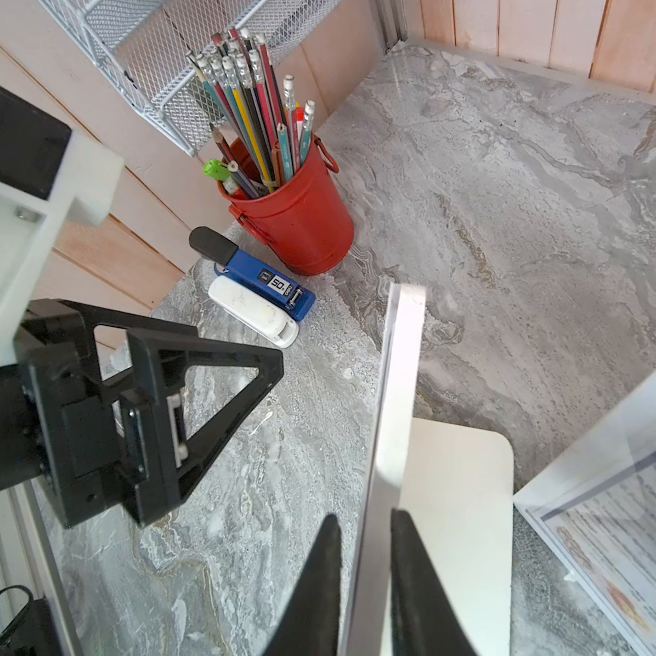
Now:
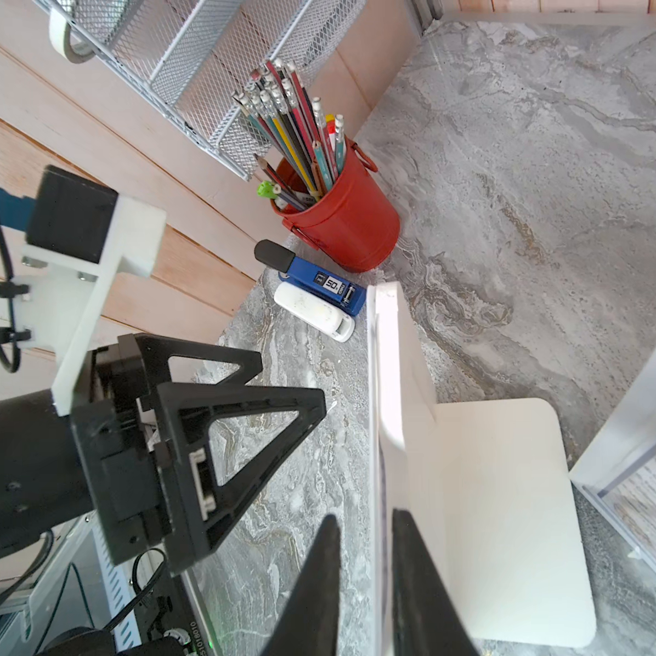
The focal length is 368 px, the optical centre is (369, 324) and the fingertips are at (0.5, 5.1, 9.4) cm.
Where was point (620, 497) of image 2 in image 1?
[567, 521]
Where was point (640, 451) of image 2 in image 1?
[605, 476]
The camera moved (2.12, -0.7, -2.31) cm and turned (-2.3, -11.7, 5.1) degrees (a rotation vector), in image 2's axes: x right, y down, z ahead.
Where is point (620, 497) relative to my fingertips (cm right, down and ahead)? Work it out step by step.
In image 1: (567, 521)
Lens distortion: small
Without the rotation = (567, 521) rotated by (2.3, 11.7, -5.1) degrees = (691, 506)
Disparity in x = 691 − 620 = 71 px
Pixels from centre = 691 − 369 = 322 px
Depth = (focal length × move right − pixels from centre × move ahead) ÷ disparity = (368 × 2.12 − 322 × (-2.31)) ÷ 71 = (780.16 − (-743.82)) ÷ 71 = 1523.98 ÷ 71 = 21.5 cm
Right of the camera ≈ 14.8 cm
Down from the camera ≈ 9.4 cm
From the fingertips = (right, down, depth) − fingertips = (14.8, 9.4, 21.5) − (0.5, 5.1, 9.4) = (14.3, 4.3, 12.1) cm
If I closed now, would that point be between the fingertips? no
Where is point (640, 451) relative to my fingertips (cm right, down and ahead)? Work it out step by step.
In image 1: (605, 476)
Lens distortion: small
Without the rotation = (605, 476) rotated by (2.3, 11.7, -5.1) degrees = (739, 456)
Disparity in x = 739 − 640 = 99 px
Pixels from centre = 739 − 369 = 370 px
Depth = (focal length × move right − pixels from centre × move ahead) ÷ disparity = (368 × 2.12 − 370 × (-2.31)) ÷ 99 = (780.16 − (-854.7)) ÷ 99 = 1634.86 ÷ 99 = 16.5 cm
Right of the camera ≈ 12.2 cm
Down from the camera ≈ 5.4 cm
From the fingertips = (right, down, depth) − fingertips = (12.2, 5.4, 16.5) − (0.5, 5.1, 9.4) = (11.7, 0.3, 7.1) cm
If I closed now, would that point be between the fingertips? no
